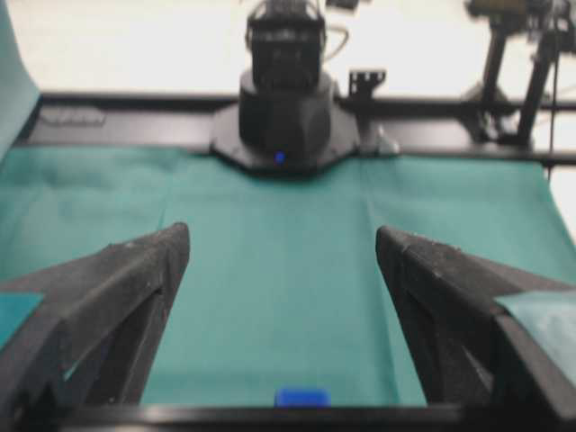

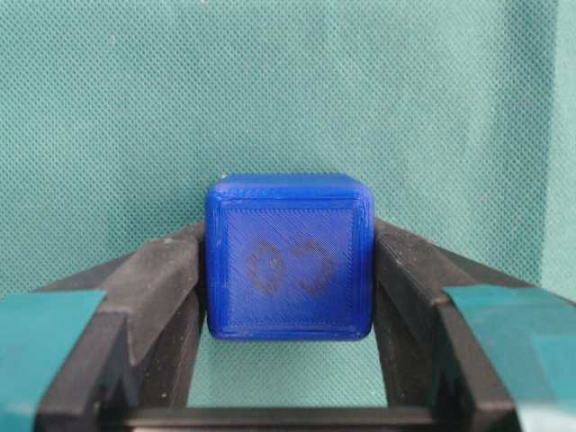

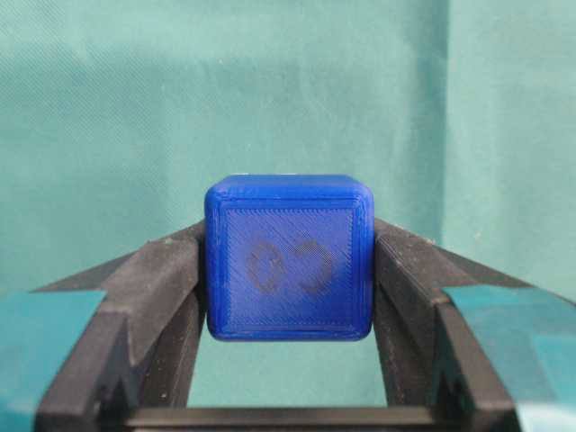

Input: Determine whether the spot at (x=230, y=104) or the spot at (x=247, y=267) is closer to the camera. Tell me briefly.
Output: The spot at (x=247, y=267).
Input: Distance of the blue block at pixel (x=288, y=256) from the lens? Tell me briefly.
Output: Estimated at 135 millimeters.
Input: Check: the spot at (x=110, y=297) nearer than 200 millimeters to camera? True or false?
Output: True.
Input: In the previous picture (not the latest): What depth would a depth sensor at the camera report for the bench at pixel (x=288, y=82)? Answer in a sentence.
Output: I'd estimate 165 millimeters.
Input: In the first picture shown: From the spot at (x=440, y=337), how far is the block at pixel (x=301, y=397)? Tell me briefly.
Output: Straight line: 292 millimeters.
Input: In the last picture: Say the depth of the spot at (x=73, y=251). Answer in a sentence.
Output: It's about 259 millimeters away.
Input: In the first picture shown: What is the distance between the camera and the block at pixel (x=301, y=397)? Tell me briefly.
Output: 407 millimeters.
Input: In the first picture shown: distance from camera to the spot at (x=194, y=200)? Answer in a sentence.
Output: I'd say 677 millimeters.
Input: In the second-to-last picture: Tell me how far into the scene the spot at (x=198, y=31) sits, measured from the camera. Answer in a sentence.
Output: I'd estimate 164 millimeters.
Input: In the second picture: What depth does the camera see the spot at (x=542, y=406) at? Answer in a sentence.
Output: I'd say 74 millimeters.
